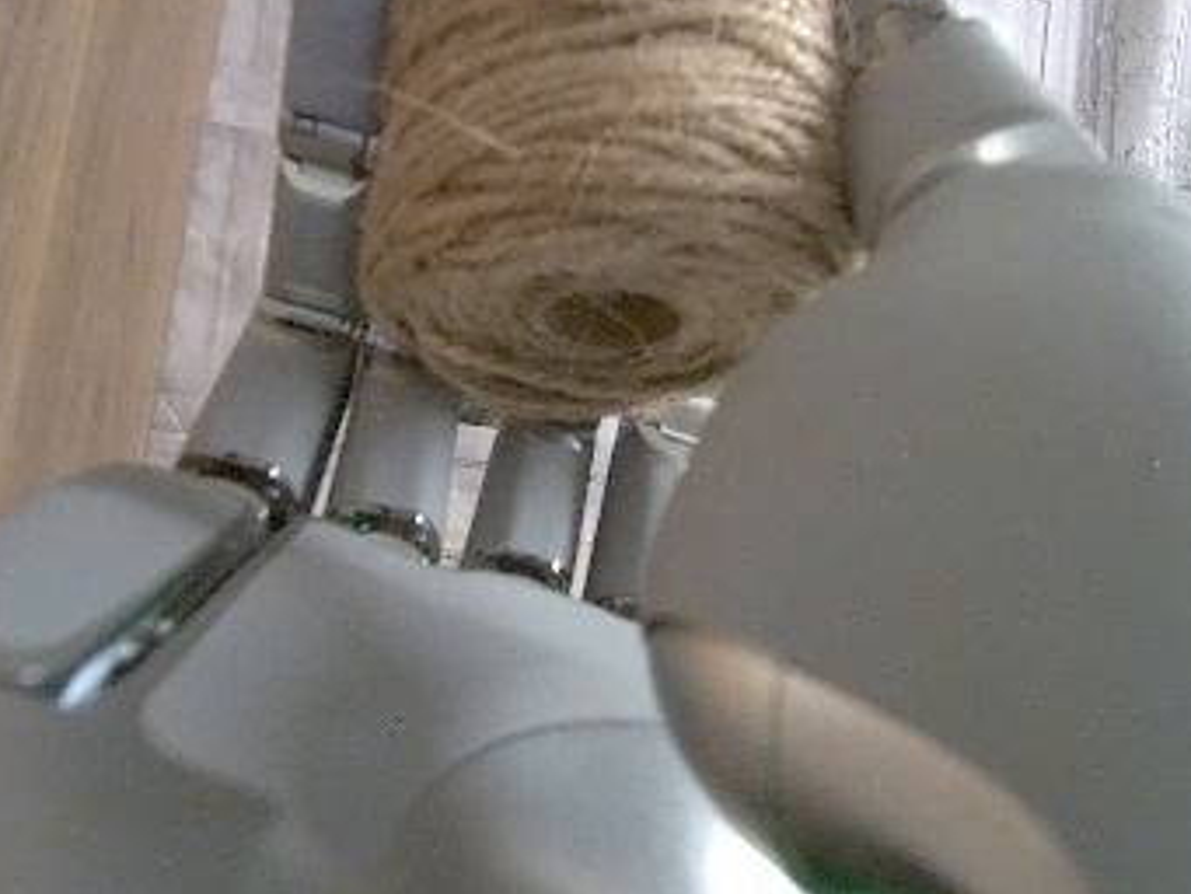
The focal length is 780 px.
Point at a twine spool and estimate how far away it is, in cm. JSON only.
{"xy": [609, 47], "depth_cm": 8.7}
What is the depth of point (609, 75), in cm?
8.6
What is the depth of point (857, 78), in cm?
9.5
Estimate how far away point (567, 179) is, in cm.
8.5
